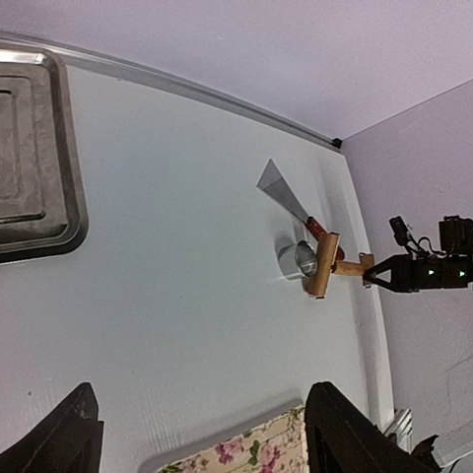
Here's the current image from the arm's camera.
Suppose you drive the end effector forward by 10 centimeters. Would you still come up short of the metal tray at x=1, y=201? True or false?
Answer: True
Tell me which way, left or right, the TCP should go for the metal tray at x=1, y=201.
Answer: Left
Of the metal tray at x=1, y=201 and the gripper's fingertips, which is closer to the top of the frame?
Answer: The metal tray at x=1, y=201
